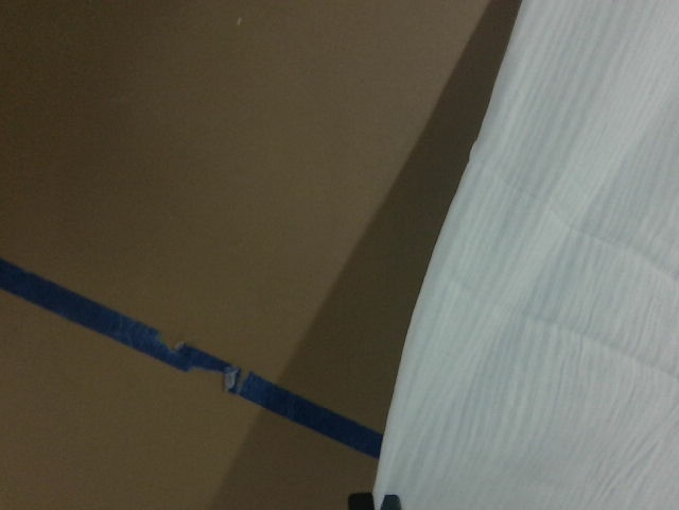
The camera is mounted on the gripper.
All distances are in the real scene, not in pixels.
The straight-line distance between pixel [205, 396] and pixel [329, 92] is 13.0cm.
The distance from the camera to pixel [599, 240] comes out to 22.1cm.
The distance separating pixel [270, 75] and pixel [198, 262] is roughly 7.9cm.
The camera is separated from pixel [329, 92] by 20.1cm.
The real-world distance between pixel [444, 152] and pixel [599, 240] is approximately 8.2cm.
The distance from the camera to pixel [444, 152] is 21.0cm.
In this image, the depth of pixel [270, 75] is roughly 19.7cm.
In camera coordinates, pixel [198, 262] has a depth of 19.1cm.
